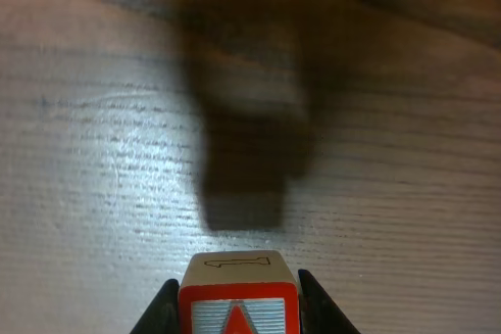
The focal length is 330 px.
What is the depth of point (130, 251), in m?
0.126
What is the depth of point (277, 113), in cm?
9.8
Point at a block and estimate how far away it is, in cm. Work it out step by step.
Pixel: (239, 306)
Edge pixels: (180, 309), (298, 309)
Apparent size = 298 - 180 = 118 px
Physical size ≈ 2.8 cm
Depth = focal length × physical size / apparent size = 330 × 2.8 / 118 = 7.8 cm
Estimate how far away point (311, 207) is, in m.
0.117
